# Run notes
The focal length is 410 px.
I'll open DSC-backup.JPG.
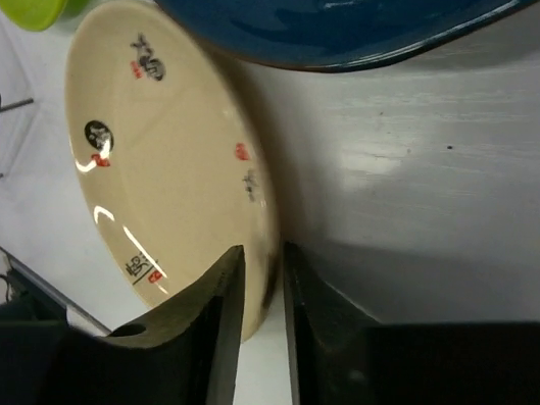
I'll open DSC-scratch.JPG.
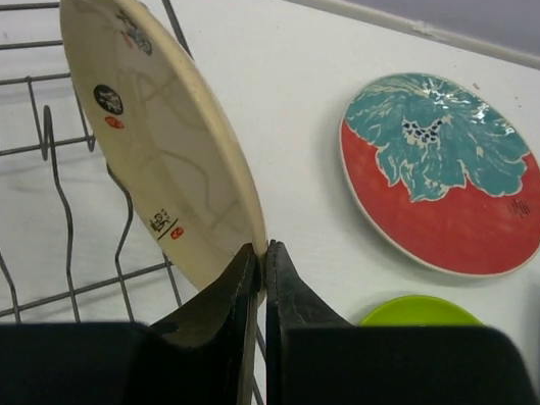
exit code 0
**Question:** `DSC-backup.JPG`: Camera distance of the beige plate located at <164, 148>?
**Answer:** 7.3 inches.

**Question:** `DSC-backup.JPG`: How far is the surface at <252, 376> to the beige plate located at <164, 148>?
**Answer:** 4.8 inches.

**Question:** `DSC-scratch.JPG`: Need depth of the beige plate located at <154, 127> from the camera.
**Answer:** 7.4 inches.

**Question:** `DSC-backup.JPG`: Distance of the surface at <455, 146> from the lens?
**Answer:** 3.9 inches.

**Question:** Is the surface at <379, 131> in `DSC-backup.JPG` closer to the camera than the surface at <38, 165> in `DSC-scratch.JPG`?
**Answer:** Yes.

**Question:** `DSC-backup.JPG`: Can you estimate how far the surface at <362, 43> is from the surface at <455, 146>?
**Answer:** 1.4 inches.

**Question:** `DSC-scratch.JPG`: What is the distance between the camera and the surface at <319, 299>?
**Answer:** 3.7 inches.

